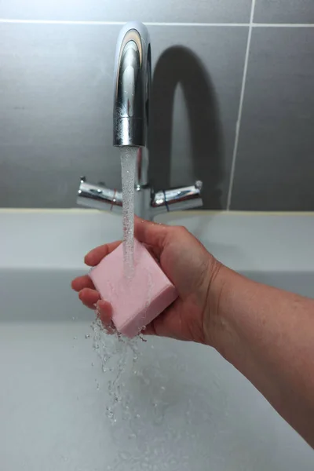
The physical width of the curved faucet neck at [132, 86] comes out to 1 inch.
